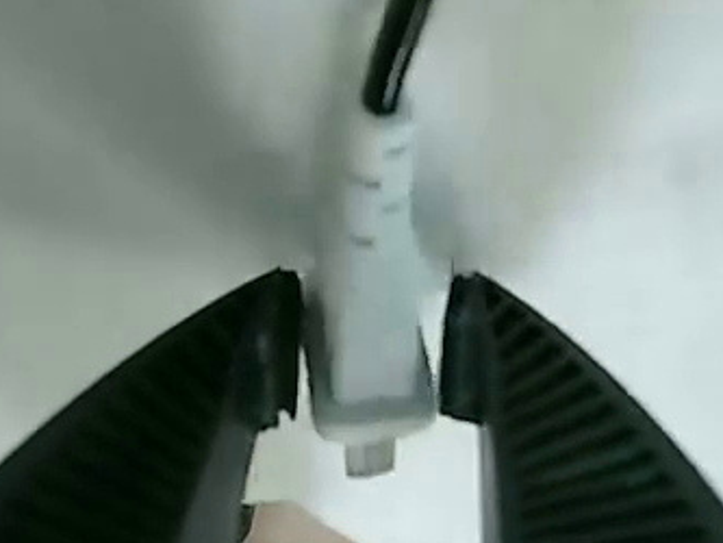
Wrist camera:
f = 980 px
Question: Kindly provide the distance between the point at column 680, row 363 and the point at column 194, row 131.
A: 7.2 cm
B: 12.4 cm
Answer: A

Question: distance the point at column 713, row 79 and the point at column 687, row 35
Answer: 0.6 cm

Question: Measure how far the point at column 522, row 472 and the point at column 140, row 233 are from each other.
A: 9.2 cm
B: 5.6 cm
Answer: B

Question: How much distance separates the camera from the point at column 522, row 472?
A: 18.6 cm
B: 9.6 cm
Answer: B

